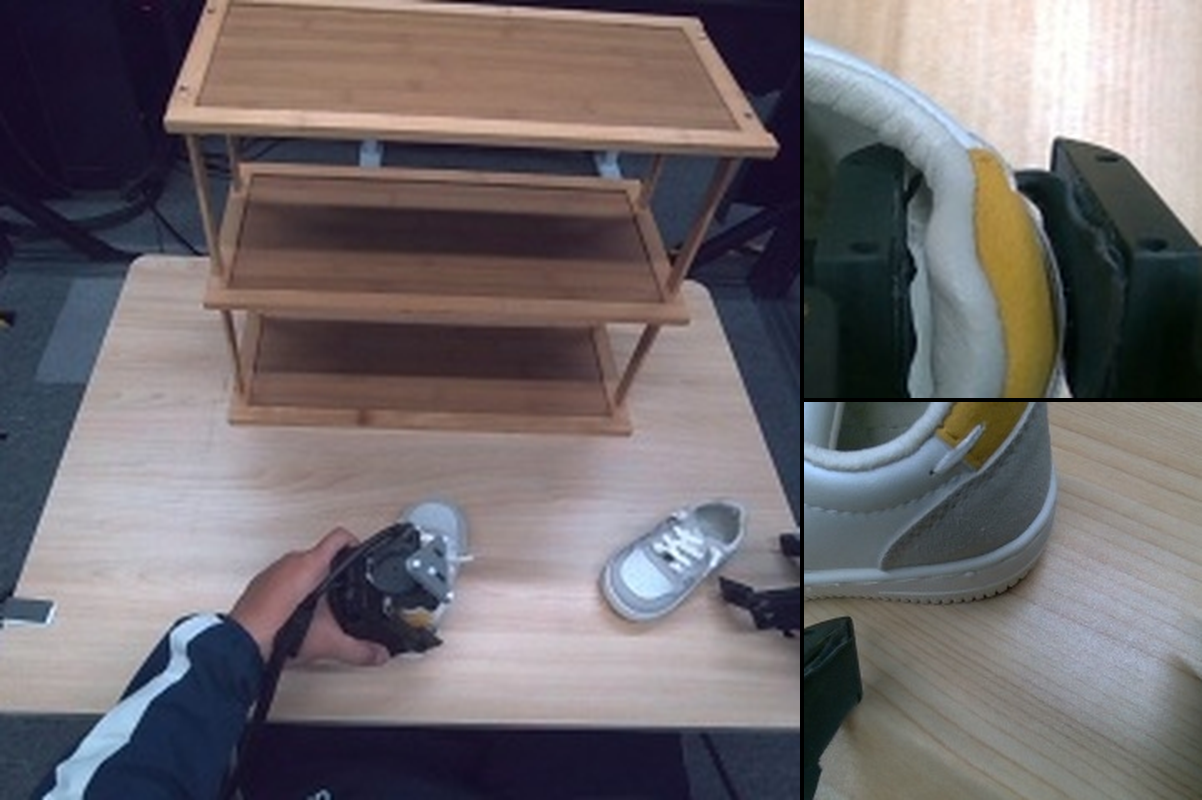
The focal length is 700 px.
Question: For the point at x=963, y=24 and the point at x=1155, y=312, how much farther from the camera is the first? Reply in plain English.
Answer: Around 6.6 cm deeper.

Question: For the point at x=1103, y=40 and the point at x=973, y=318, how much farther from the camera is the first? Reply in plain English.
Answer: Around 6.6 cm deeper.

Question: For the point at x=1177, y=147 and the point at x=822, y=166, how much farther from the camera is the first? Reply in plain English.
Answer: Around 2.7 cm deeper.

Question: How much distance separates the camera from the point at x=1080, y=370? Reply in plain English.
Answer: Approximately 9.3 cm.

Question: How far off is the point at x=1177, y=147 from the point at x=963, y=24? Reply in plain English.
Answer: Around 5.1 cm, point to point.

